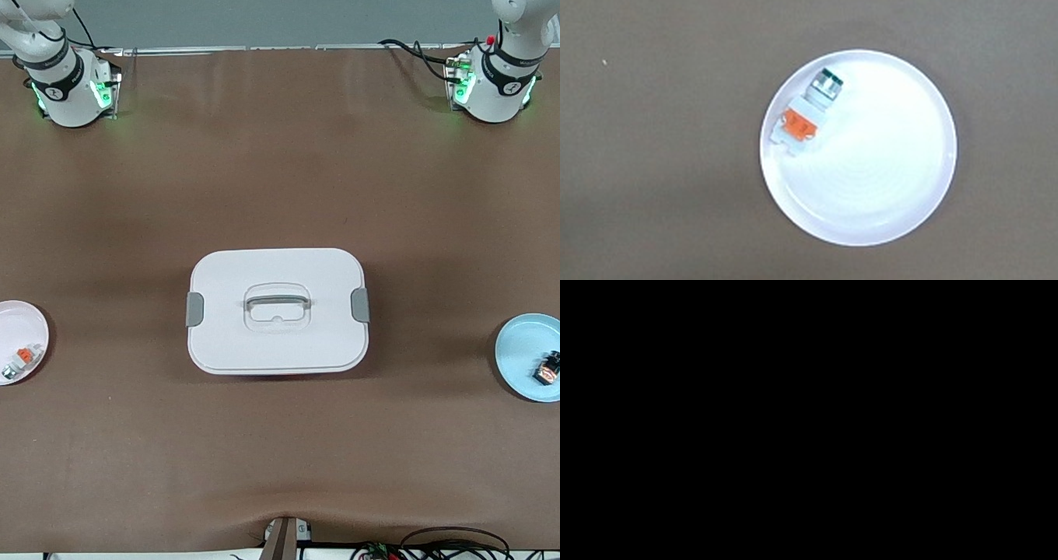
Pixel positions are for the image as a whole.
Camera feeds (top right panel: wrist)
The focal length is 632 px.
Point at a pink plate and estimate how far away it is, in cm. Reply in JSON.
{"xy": [879, 194], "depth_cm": 61.3}
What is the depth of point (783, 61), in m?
0.601
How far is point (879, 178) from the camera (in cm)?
61.1
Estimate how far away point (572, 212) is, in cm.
62.4
